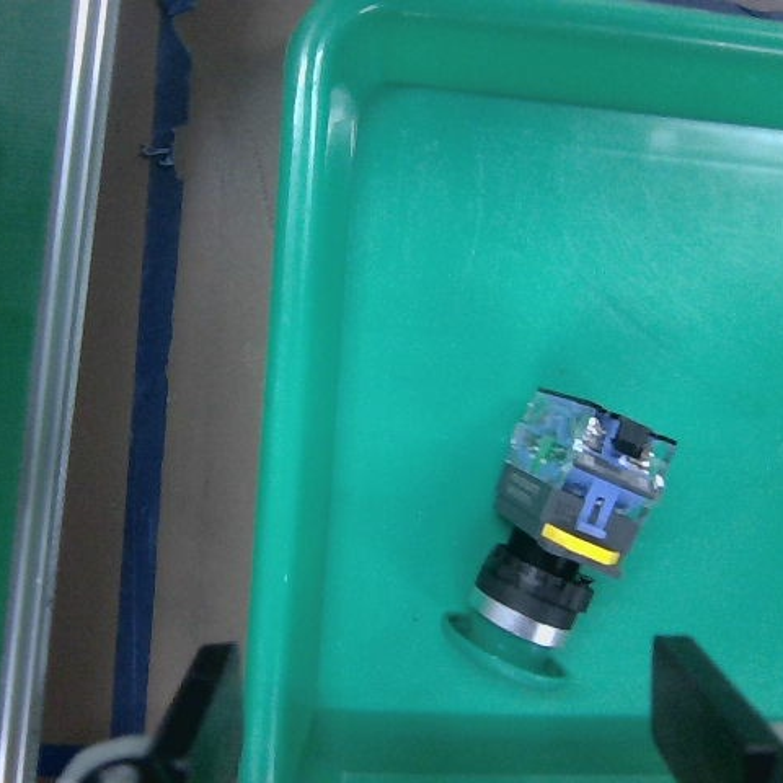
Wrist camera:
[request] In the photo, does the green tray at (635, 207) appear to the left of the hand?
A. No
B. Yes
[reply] A
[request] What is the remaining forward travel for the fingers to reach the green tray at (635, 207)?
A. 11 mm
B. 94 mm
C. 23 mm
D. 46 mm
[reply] B
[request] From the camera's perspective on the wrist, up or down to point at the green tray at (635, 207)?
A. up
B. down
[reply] A
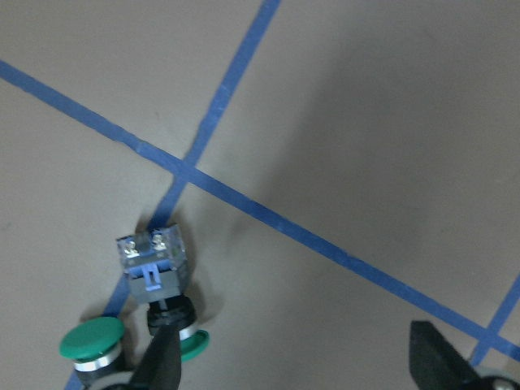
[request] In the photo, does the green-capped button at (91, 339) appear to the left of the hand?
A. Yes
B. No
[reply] A
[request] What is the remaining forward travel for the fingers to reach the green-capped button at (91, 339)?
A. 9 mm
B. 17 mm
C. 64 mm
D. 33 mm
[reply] C
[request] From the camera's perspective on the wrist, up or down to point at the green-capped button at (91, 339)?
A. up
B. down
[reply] B
